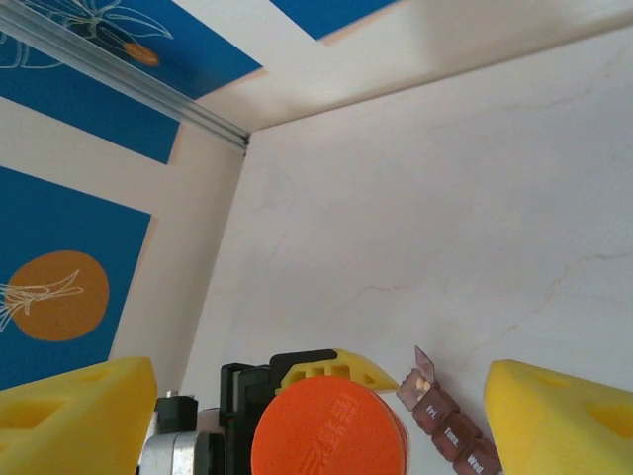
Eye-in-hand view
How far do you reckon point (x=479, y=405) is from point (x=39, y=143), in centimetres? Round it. 76 centimetres
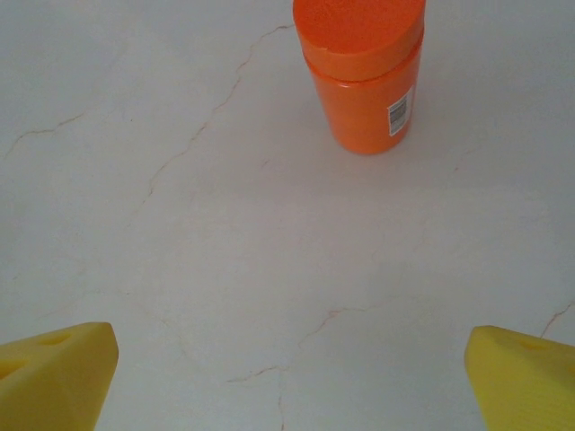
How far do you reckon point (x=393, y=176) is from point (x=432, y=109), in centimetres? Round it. 5 centimetres
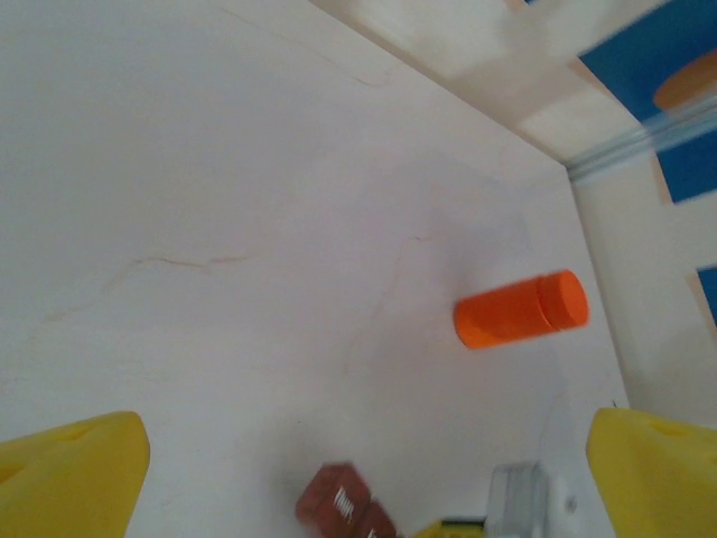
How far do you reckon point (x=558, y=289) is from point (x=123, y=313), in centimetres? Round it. 31 centimetres
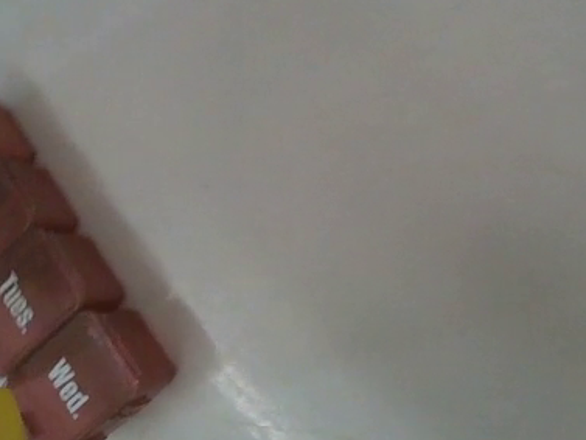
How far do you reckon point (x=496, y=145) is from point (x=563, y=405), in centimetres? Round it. 6 centimetres
